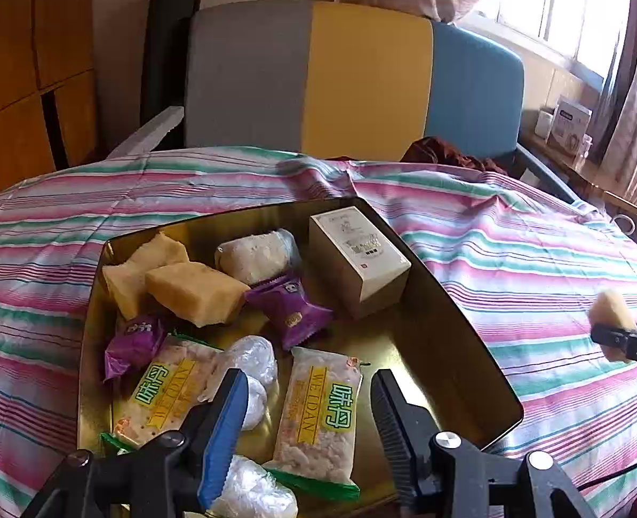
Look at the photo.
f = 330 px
How far away from the viewer does the white box located at 359,258 sit?
=> approximately 272 mm
Which is farther out, the striped tablecloth located at 530,248 or the gold tin tray located at 455,322?
=> the striped tablecloth
How long would a straight line from the gold tin tray located at 455,322 to the striped tablecloth located at 530,248 be?
=> approximately 306 mm
need distance the spot at 481,85 to the white box located at 359,258
=> approximately 967 mm
Where along the depth axis is the spot at 501,128, counting from the camera?
=> approximately 934 mm
